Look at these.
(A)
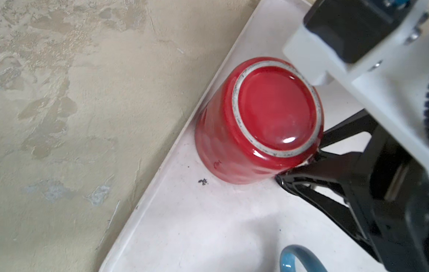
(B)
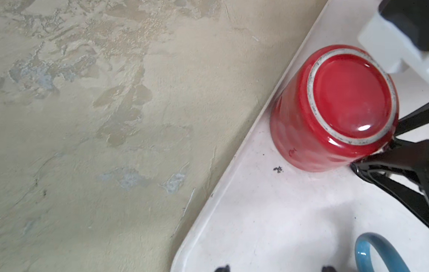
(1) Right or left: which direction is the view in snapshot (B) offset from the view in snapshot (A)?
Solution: left
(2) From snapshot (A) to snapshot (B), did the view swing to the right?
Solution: no
